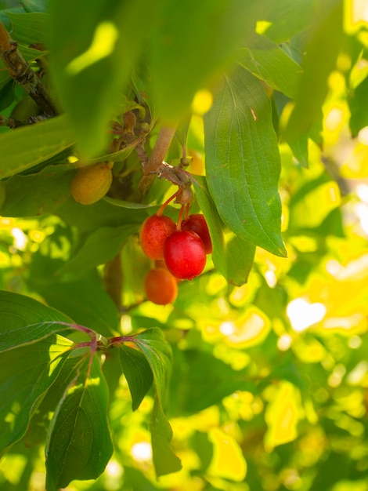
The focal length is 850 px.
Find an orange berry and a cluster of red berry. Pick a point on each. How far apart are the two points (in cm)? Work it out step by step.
Orange berry: pixel (156, 234), depth: about 27.2 cm
Cluster of red berry: pixel (173, 252), depth: about 26.2 cm
Offset in the image plane: about 0.8 cm
Depth offset = 27.2 - 26.2 = 1.0 cm
Straight-line distance = sqrt(offset in the image plane^2 + depth offset^2) = sqrt(0.8^2 + 1.0^2) = 1.3 cm
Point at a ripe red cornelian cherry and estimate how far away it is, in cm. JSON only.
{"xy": [185, 254], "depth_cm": 26.2}
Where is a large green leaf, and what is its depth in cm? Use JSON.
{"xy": [243, 160], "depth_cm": 25.9}
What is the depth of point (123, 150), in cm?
25.4
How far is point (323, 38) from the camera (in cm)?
16.1
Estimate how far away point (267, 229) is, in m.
0.26
